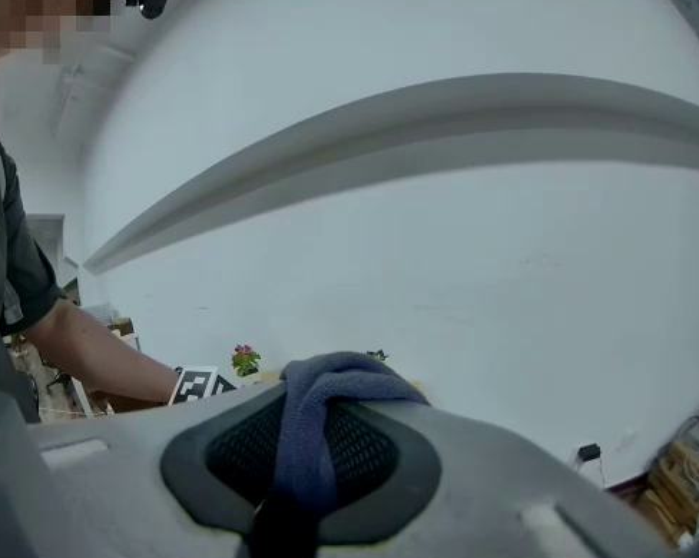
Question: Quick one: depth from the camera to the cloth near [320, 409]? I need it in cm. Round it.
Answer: Close to 9 centimetres.

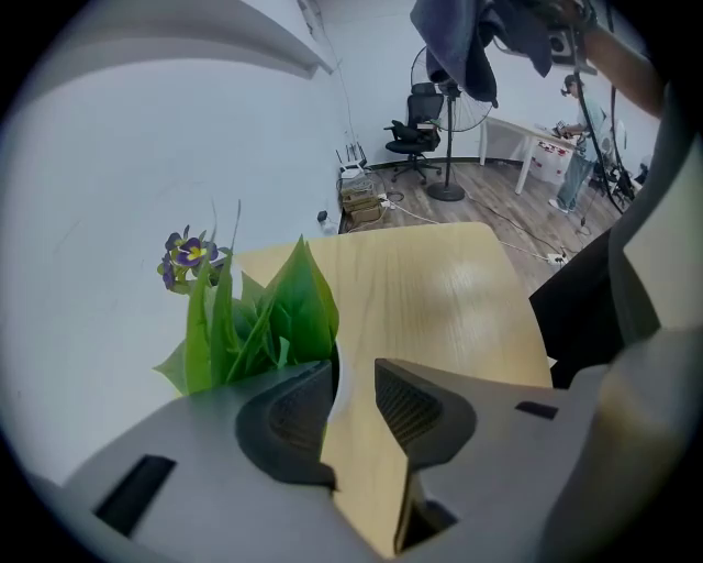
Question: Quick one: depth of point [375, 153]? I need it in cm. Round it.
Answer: Close to 191 centimetres.

